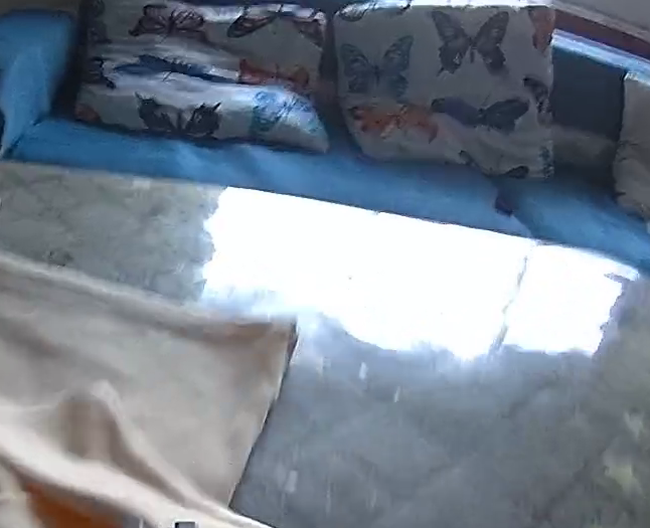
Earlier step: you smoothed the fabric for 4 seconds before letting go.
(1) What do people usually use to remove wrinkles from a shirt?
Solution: A hot iron
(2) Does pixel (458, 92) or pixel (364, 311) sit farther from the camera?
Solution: Pixel (458, 92) is the more distant one.
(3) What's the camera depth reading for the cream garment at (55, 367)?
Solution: Around 0.37 metres.
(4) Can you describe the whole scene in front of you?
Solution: A shiny grey surface fills the middle of the view, with bright light reflecting off it and a beige cloth lying at the lower left. Behind it is a blue seat with pale cushions printed with colourful butterflies.
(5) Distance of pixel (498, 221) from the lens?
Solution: I'd estimate 1.65 metres.
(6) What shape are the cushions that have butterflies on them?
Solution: They are roughly square with soft, rounded edges.
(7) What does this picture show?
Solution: It shows a beige cloth on a glossy grey surface in front of a blue sofa-like seat with butterfly-print cushions.
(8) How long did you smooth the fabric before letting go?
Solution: 4 seconds
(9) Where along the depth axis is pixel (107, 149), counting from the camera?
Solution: Pixel (107, 149) sits about 1.53 metres away.
